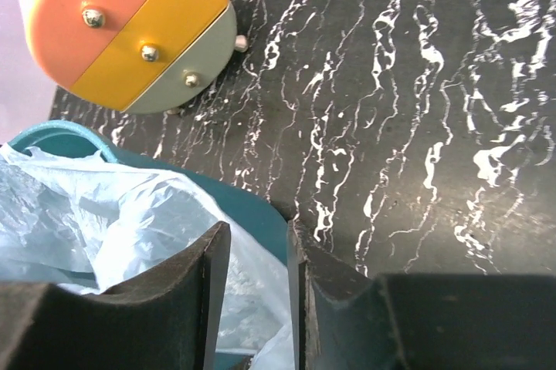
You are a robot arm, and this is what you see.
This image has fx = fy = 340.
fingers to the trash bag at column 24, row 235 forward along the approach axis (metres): 0.068
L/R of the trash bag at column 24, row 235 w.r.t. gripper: left
